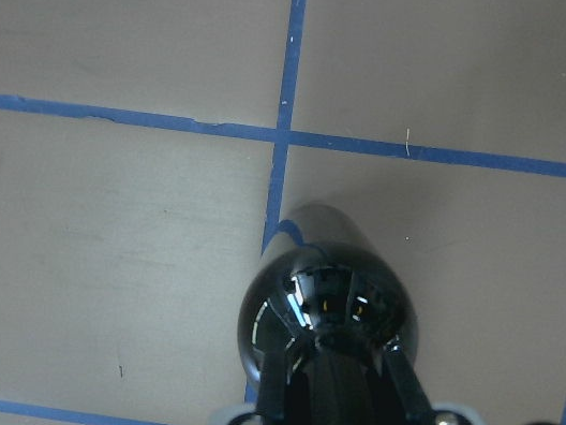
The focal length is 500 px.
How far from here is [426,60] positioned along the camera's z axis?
13.22 inches

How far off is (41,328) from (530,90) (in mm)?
401

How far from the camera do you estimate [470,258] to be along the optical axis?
14.04 inches

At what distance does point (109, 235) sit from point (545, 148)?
320 mm

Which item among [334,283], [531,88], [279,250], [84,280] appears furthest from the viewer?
[84,280]

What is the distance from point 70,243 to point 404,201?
250 millimetres

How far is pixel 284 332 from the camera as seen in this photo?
18.8 cm

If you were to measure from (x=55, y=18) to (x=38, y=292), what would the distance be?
20.3 centimetres

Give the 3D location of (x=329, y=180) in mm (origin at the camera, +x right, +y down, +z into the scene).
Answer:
(34, -23, 355)

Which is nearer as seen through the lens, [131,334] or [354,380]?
[354,380]

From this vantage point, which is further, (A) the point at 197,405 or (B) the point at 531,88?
(A) the point at 197,405

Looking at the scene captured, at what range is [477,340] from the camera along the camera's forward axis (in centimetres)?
36.7

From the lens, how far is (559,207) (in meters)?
0.346

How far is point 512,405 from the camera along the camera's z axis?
37.3 cm

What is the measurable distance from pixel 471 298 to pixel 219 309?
7.37 inches

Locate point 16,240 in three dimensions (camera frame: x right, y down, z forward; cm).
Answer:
(-20.1, 2.1, 38.1)

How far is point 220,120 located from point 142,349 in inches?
7.30

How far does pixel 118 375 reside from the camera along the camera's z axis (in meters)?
0.393

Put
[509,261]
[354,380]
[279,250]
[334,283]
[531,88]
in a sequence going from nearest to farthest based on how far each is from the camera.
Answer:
[354,380] → [334,283] → [279,250] → [531,88] → [509,261]

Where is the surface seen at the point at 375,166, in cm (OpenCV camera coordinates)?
(6.6, -3.2, 35.1)

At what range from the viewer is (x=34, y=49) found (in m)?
0.355

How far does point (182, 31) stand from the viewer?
0.345 metres
